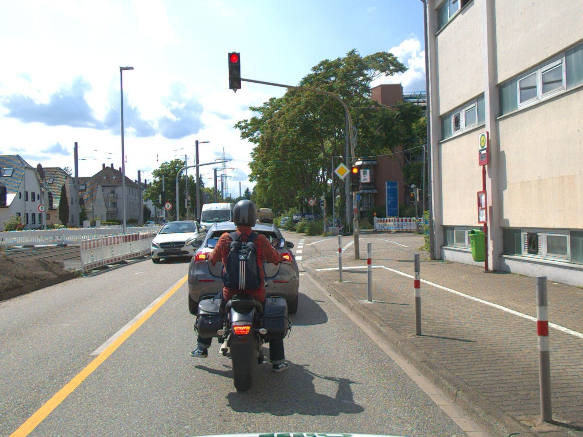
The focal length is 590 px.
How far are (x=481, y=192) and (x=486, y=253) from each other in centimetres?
143

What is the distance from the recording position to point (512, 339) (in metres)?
6.77

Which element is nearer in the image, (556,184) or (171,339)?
(171,339)

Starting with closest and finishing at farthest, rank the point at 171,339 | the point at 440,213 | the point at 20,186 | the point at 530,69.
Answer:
the point at 171,339 < the point at 530,69 < the point at 440,213 < the point at 20,186

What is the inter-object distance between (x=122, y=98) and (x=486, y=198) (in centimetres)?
1988

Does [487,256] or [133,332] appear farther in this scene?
[487,256]

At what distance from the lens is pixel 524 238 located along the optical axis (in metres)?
13.1

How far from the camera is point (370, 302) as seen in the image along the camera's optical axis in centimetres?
997

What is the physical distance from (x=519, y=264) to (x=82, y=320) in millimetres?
9414

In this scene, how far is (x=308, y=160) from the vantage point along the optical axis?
75.0m

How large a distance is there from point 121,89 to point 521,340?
82.2 feet

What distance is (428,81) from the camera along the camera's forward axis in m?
18.6

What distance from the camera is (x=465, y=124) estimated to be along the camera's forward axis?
16.4m

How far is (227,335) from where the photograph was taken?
4.99 meters

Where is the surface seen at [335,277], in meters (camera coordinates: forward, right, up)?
(14.49, 1.08, -1.38)

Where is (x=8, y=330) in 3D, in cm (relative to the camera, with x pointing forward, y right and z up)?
(845, -411, -156)

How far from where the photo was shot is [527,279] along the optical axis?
12.4 m

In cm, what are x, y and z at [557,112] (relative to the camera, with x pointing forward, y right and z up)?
(1152, 514, 196)

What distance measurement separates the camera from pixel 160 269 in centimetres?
1865

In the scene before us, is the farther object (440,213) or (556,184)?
(440,213)

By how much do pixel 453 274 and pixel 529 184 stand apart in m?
2.62

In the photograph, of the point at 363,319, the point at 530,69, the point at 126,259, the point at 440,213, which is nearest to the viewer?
the point at 363,319

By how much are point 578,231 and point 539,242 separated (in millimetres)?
1497
